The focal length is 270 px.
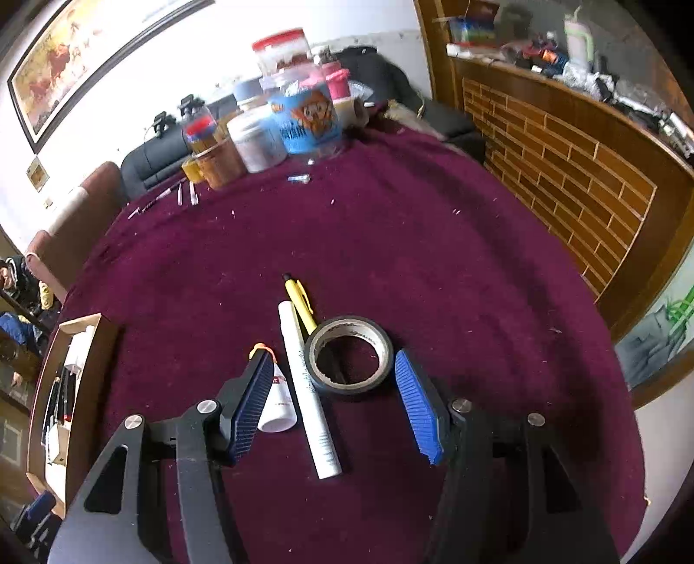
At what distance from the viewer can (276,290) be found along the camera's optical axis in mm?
246

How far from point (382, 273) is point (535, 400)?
16.1 centimetres

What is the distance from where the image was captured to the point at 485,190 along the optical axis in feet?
0.750

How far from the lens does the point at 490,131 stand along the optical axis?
791mm

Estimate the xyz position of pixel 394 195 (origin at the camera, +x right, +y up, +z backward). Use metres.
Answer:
(0.071, 0.102, -0.291)

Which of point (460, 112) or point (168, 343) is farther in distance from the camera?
point (460, 112)

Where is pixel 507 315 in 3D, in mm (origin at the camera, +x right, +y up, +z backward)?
(132, -23, -171)

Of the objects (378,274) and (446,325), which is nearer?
(446,325)

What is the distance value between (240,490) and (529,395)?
0.208 metres

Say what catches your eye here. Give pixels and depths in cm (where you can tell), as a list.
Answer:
- wooden cabinet (564, 174)
- black tape roll (348, 355): 18.9 cm
- small white glue bottle (278, 404): 15.4 cm
- white marker (309, 391): 16.6 cm
- yellow pen (300, 300): 21.9 cm

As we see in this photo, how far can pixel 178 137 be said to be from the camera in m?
1.150

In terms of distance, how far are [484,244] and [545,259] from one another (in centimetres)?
6.2

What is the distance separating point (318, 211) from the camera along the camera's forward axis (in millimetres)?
307

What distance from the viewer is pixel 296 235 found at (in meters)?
0.289

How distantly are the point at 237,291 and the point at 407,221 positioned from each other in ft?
0.613

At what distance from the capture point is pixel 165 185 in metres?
0.589

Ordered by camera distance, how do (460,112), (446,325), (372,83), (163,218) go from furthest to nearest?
1. (372,83)
2. (460,112)
3. (163,218)
4. (446,325)

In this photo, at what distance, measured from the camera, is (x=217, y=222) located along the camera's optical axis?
0.360 meters
